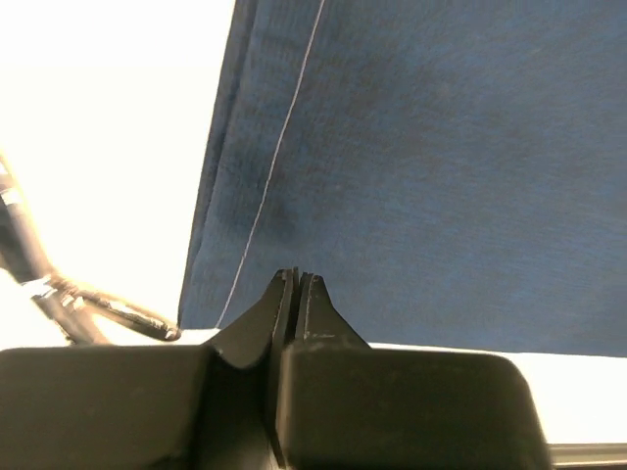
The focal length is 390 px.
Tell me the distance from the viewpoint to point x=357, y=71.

About 5.0 in.

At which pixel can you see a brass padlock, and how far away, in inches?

Not in view.

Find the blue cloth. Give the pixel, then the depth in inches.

x=441, y=147, 6.0 in

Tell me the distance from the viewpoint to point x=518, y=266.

About 8.2 in.

